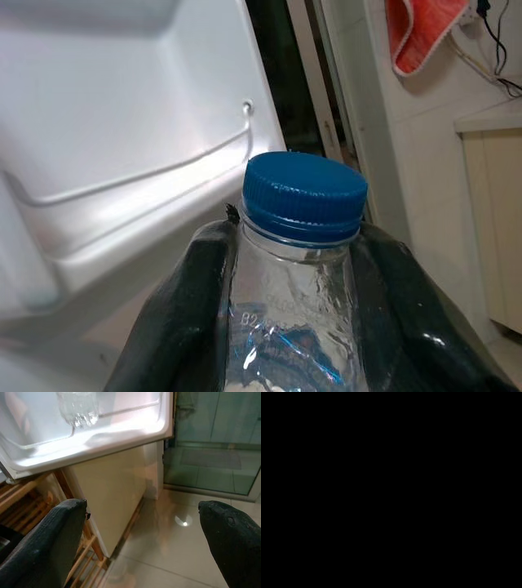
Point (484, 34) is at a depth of 83.9 centimetres.
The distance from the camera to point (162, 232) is 18.4 centimetres.
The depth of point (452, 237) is 91.9 centimetres.
